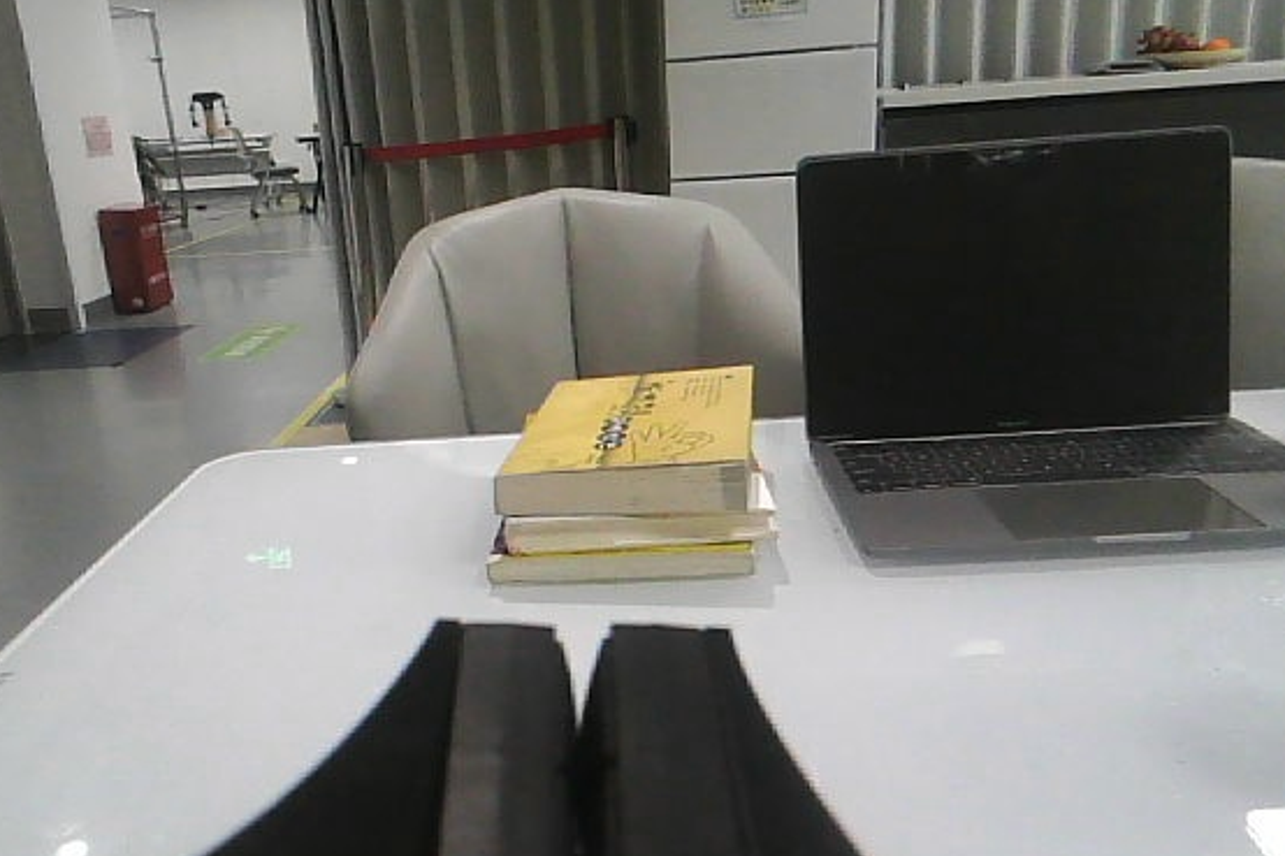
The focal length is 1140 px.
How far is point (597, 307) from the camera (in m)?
1.205
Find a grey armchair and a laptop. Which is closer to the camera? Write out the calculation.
Grey armchair: pixel (523, 293), depth ~ 119.2 cm
Laptop: pixel (1012, 298), depth ~ 81.7 cm
Compare the depths: 81.7 < 119.2
Answer: laptop
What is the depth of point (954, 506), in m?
0.696
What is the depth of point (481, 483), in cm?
82.8
